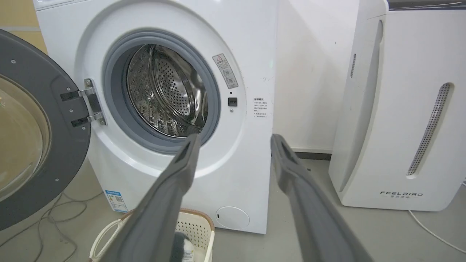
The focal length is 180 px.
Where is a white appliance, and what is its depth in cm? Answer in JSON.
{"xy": [186, 49], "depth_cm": 39.8}
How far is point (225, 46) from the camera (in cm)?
38.3
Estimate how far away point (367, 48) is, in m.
0.51
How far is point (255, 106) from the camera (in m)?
0.41
